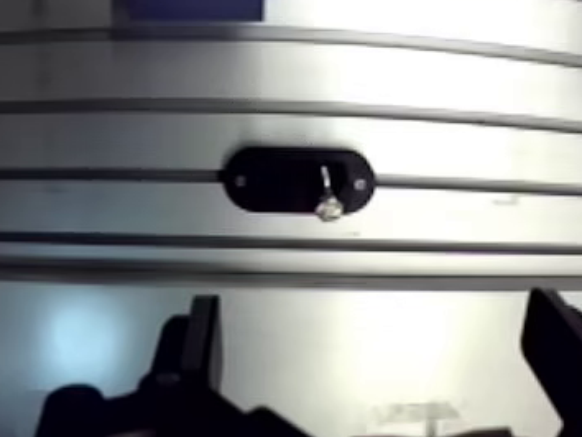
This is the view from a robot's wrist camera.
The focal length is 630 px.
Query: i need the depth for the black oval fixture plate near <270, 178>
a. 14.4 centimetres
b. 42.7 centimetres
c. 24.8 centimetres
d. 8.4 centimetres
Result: b. 42.7 centimetres
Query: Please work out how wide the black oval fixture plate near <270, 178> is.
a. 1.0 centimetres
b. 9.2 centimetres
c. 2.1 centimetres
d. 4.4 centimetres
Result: d. 4.4 centimetres
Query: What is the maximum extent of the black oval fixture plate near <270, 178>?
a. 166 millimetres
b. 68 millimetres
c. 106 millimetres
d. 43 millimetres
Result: c. 106 millimetres
